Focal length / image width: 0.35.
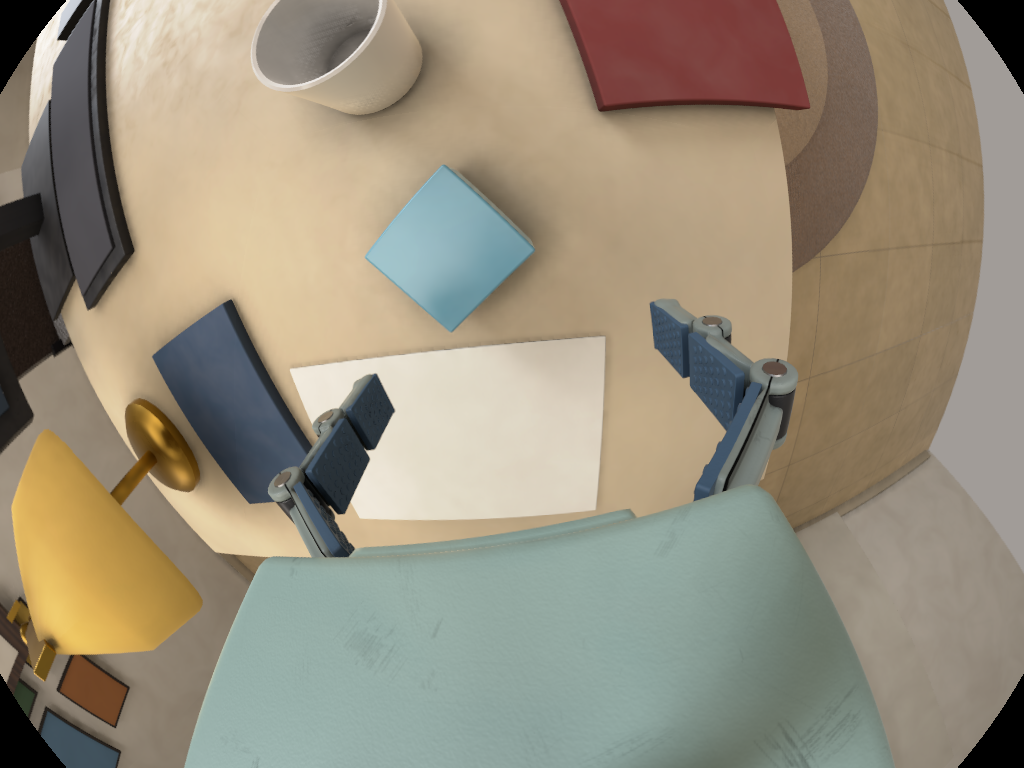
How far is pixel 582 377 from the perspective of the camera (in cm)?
30.6

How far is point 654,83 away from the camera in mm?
170

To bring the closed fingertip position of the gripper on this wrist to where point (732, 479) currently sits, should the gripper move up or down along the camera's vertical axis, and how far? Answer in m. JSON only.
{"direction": "down", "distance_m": 0.033}

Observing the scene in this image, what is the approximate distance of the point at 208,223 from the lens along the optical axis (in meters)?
0.226

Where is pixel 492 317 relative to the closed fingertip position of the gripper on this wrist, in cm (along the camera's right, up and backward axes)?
(-1.6, 4.1, -11.3)

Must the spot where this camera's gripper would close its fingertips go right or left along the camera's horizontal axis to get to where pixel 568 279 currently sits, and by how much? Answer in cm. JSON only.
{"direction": "right", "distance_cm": 4.3}

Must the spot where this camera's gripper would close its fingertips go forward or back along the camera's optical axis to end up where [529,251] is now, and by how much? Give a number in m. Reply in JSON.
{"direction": "forward", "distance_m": 0.039}

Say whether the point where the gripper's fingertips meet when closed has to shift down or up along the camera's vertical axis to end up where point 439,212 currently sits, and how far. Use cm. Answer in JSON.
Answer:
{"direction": "up", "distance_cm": 9.2}

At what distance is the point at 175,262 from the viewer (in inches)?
9.43

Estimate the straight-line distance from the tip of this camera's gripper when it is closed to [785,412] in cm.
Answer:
12.0

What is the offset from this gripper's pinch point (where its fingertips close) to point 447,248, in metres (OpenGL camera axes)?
(-0.041, 0.072, -0.038)

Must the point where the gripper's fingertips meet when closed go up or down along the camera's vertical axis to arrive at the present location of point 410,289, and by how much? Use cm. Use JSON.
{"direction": "up", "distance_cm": 5.0}

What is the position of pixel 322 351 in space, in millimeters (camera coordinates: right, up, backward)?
(-176, 30, -296)

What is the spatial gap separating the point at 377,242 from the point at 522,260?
9.4cm

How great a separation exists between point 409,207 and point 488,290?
0.074m

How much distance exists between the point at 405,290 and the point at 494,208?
0.256 feet

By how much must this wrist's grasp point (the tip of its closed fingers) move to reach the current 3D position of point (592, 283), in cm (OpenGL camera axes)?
(6.3, 6.7, -9.8)

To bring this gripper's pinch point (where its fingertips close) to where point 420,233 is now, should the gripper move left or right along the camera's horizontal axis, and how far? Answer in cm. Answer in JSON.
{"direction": "left", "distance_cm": 5.8}

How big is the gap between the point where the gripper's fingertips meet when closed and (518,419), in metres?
0.165

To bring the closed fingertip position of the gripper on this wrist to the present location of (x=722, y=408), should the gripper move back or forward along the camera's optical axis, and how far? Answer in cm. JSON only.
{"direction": "back", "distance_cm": 6.6}
